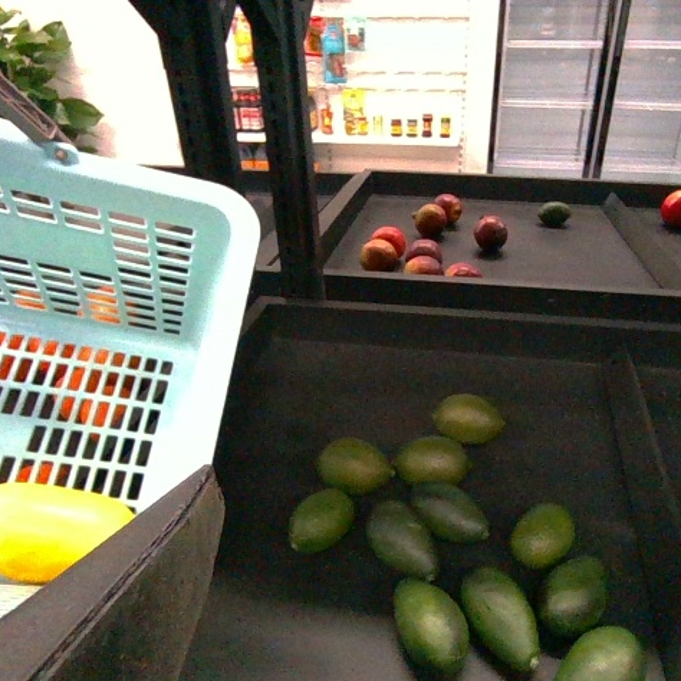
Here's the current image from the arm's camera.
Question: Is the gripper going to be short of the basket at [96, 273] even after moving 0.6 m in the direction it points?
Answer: No.

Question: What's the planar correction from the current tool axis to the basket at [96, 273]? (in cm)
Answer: It's 23 cm left and 9 cm down.

